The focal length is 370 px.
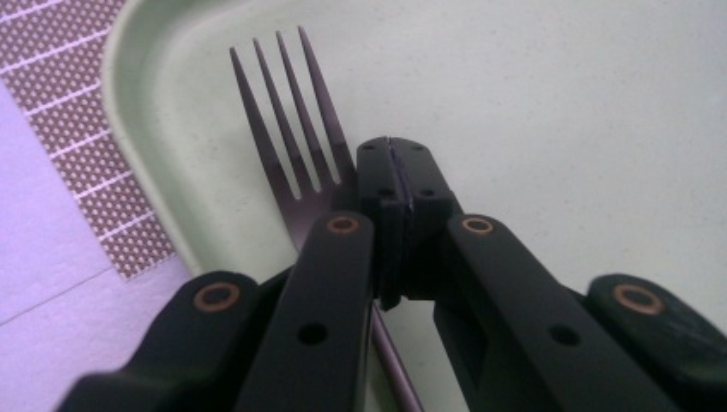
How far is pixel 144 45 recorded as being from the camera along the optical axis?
0.315ft

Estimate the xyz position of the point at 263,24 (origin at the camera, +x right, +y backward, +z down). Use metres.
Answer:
(-0.029, -0.106, -0.052)

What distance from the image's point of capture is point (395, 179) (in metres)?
0.088

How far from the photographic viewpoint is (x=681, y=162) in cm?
12.7

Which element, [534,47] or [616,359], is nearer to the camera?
[616,359]

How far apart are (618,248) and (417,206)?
0.083 metres

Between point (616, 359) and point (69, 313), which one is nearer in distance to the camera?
point (616, 359)

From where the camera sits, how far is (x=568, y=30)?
12.3cm

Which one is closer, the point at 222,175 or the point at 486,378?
the point at 486,378

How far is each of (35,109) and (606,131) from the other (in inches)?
6.63

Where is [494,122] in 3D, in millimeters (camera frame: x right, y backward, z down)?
(41, -116, -26)

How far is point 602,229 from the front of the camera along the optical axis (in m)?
0.120

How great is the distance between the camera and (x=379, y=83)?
11.1 cm

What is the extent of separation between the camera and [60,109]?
3.84 inches

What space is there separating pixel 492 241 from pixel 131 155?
0.084m

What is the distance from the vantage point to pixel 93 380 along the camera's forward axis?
4.5 centimetres

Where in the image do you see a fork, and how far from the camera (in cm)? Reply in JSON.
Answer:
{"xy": [304, 208], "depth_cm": 10.1}

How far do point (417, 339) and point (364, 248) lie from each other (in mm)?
50
